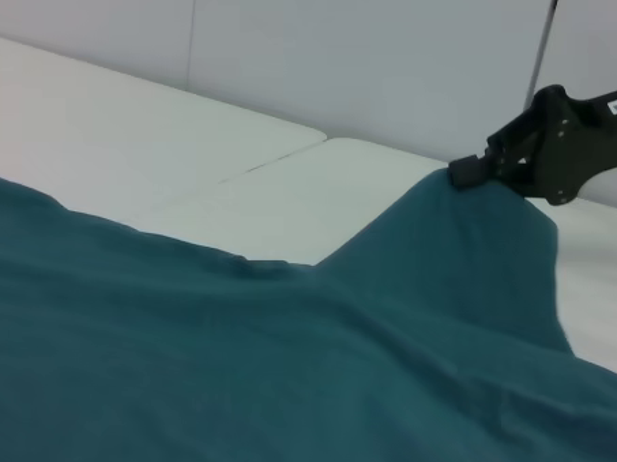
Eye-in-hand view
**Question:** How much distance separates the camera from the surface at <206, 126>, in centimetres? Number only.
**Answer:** 84.3

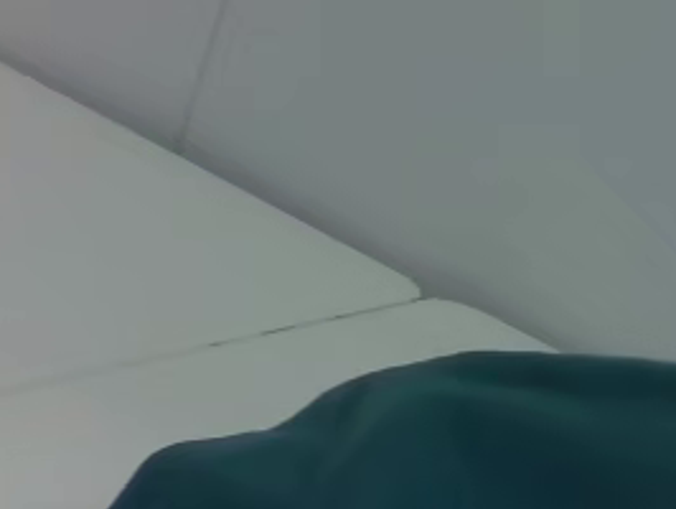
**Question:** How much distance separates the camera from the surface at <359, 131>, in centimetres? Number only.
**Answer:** 91.9

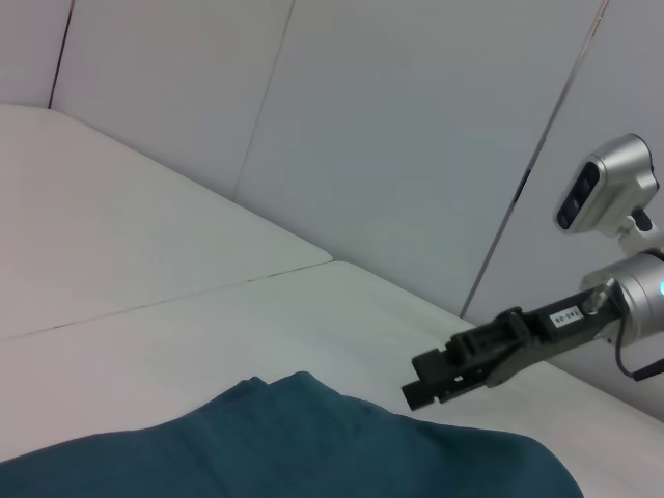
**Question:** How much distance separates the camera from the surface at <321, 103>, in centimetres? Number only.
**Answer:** 88.6

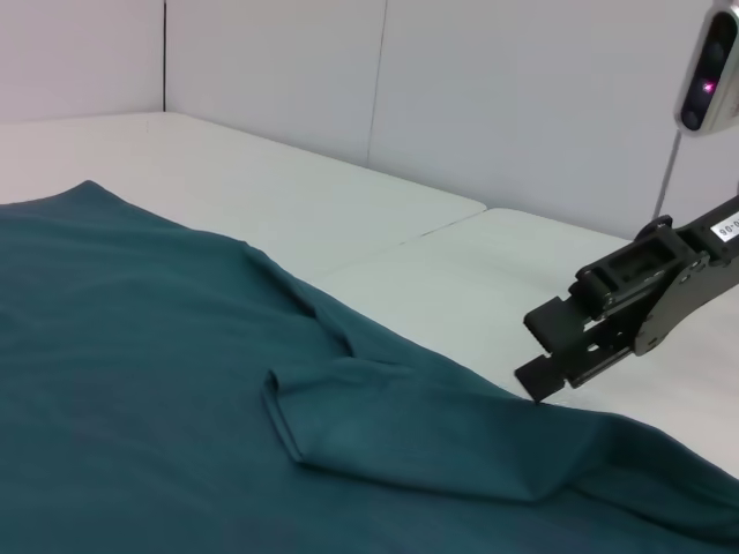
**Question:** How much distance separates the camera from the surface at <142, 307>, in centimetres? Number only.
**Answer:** 49.7

